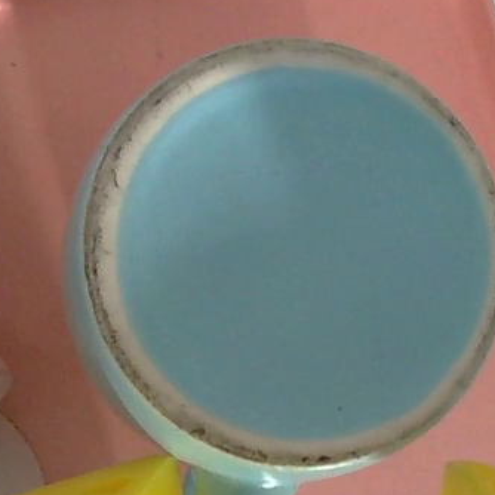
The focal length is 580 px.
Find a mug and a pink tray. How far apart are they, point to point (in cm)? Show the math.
Mug: at (288, 240), depth ~ 7.5 cm
Pink tray: at (5, 67), depth ~ 16.5 cm
Offset in the image plane ~ 10.4 cm
Depth offset = 16.5 - 7.5 = 9.0 cm
Straight-line distance = sqrt(offset in the image plane**2 + depth offset**2) = sqrt(10.4**2 + 9.0**2) = 13.8 cm
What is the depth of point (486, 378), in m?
0.192
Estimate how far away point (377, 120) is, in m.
0.076
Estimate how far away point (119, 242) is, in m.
0.068
